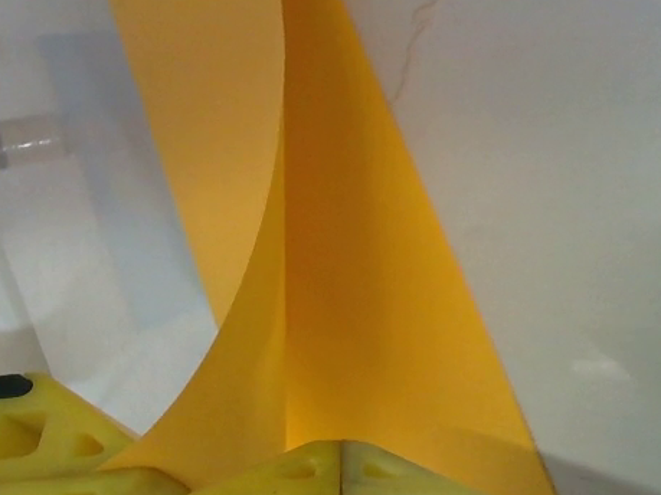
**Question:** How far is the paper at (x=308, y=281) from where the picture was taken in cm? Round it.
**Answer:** About 15 centimeters.

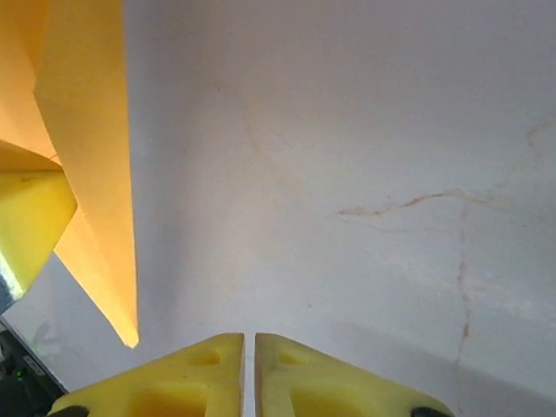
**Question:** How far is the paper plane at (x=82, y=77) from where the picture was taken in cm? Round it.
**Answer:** About 13 centimeters.

